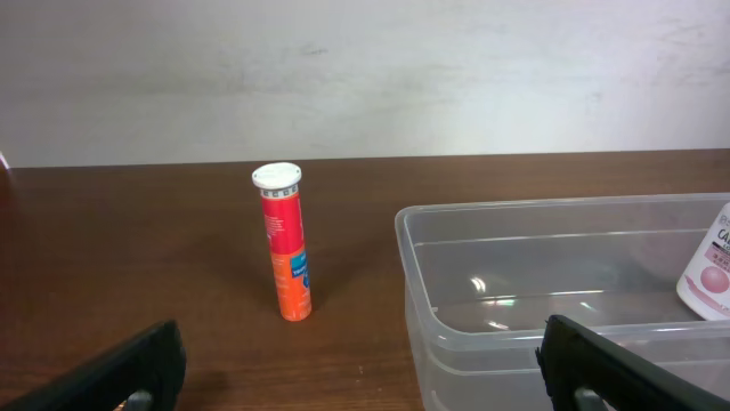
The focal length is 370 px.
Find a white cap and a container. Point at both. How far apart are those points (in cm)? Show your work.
White cap: at (277, 176), depth ≈ 26.3 cm
Container: at (516, 262), depth ≈ 32.3 cm
Gap in the image plane ≈ 20.6 cm
Depth gap = 32.3 − 26.3 = 6.0 cm
Total distance = √(gap in the image plane² + depth gap²) = √(20.6² + 6.0²) = 21.5 cm
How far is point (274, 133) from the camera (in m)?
0.608
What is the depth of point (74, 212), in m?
0.483
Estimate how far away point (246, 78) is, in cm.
56.3
